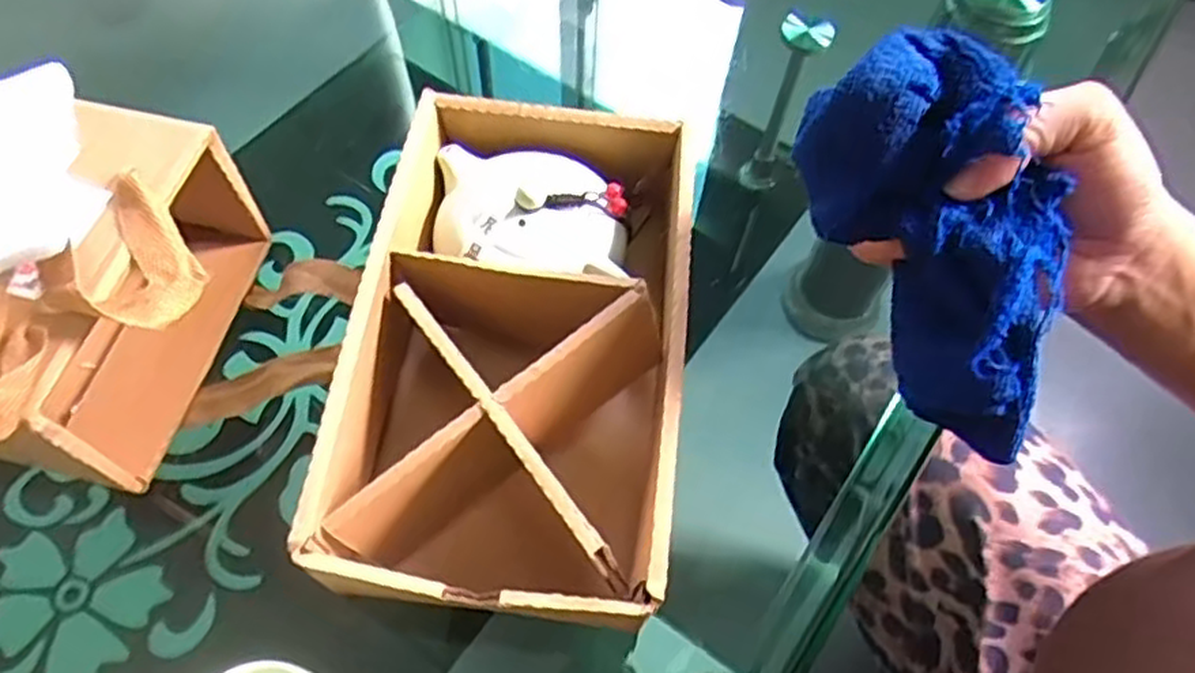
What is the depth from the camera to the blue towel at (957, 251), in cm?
27.7
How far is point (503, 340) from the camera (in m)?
0.300
